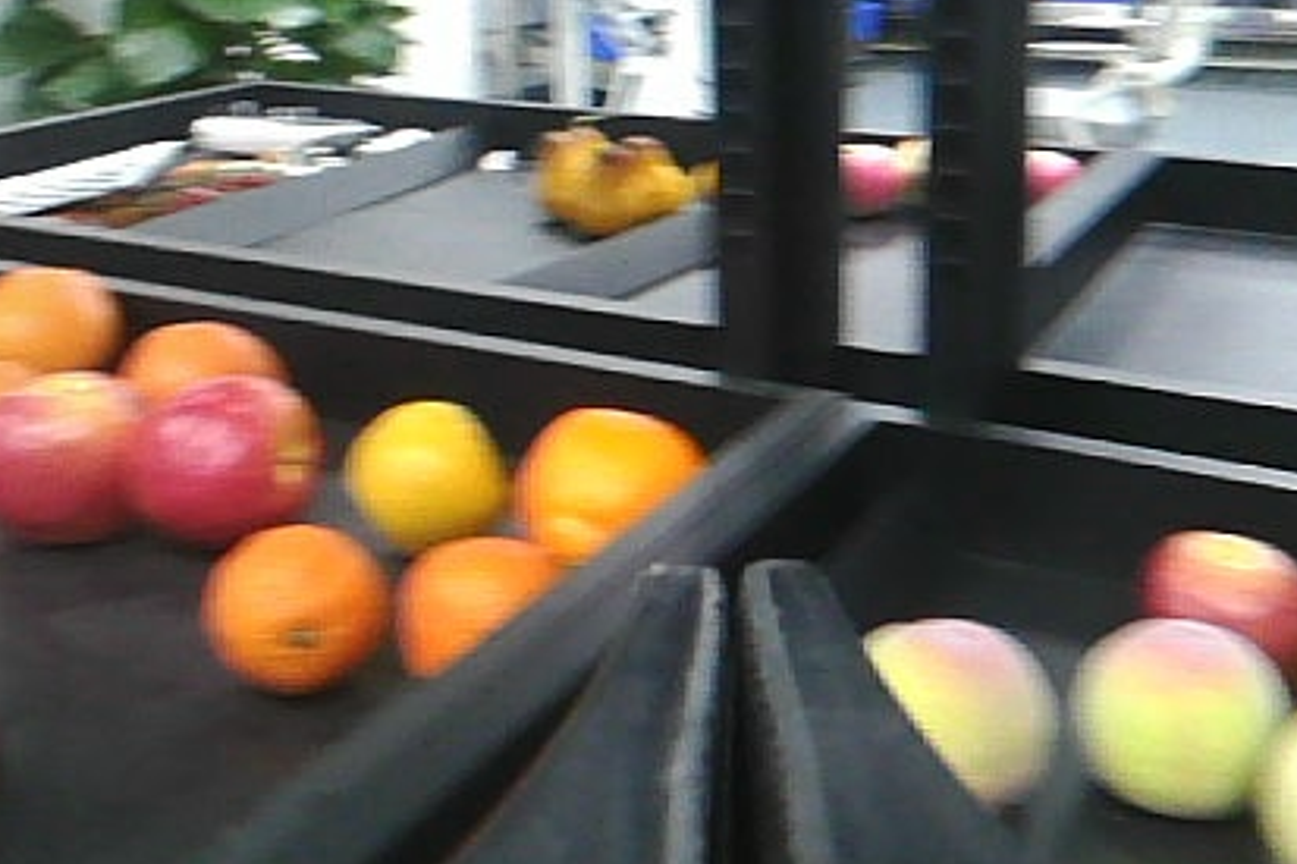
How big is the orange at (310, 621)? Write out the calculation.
Real span ≈ 7.8 cm
Edges: (233, 545), (356, 667)
Span in the image = √((356 - 233)² + (667 - 545)²) = 173 px
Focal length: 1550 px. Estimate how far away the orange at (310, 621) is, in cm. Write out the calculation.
Distance = focal length × real span / span in the image = 1550 × 7.8 / 173 = 69.9 cm
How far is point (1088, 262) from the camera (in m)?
1.252
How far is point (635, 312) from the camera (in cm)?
104.9
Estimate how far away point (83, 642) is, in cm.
74.8
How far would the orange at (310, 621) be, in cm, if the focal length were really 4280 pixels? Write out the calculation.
Distance = focal length × real span / span in the image = 4280 × 7.8 / 173 = 193.0 cm
